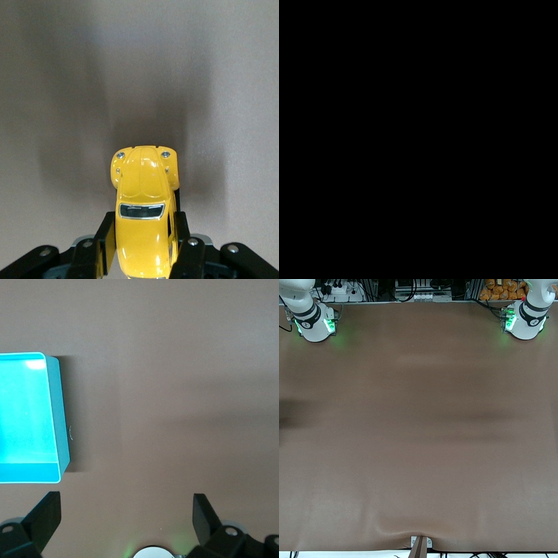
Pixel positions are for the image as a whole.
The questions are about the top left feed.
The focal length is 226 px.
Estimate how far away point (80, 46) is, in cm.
16.0
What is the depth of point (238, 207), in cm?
17.2
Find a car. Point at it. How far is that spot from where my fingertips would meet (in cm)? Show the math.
Where the fingertips would meet: at (146, 222), depth ≈ 16.4 cm
Car: at (143, 209), depth ≈ 13.1 cm
Ahead = object depth - fingertip depth = 13.1 - 16.4 = -3.3 cm
Right of the fingertips ≈ 0.1 cm
Down from the fingertips ≈ -1.9 cm
Distance = sqrt(ahead^2 + right^2 + down^2) = sqrt((-3.3)^2 + 0.1^2 + (-1.9)^2) = 3.8 cm
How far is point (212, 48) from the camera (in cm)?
15.6
